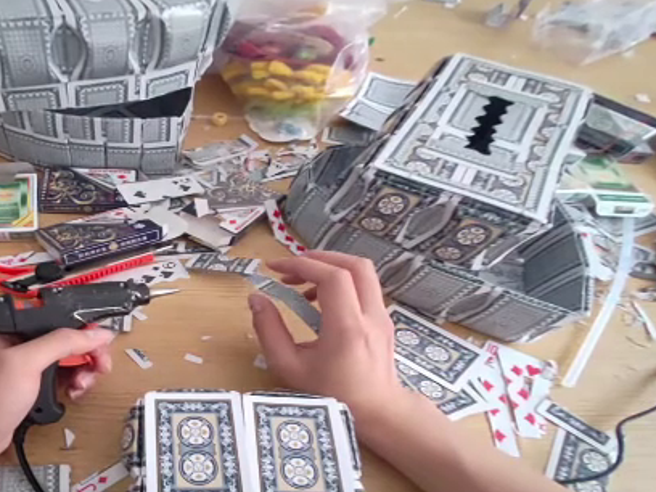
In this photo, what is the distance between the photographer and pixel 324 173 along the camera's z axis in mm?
486

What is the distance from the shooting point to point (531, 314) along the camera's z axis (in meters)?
0.437

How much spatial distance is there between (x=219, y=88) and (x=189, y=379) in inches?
17.13

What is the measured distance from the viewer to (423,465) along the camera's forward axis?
1.056ft

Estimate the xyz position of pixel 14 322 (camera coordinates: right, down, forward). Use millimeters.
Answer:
(-170, 52, 245)

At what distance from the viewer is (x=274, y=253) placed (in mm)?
468

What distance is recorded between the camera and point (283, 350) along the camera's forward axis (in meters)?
0.328

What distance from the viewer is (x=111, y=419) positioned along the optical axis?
0.301m

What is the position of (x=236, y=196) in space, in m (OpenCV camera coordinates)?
(-0.081, -0.060, 0.476)

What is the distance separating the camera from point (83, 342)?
254mm

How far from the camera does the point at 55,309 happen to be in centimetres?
26.1

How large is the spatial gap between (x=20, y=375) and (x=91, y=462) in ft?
0.362

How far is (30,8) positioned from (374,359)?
37.7 cm

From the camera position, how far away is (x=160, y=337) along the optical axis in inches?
14.21

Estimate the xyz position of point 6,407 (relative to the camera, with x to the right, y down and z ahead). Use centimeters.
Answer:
(-16.4, 11.2, 22.0)

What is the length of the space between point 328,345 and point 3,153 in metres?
0.397
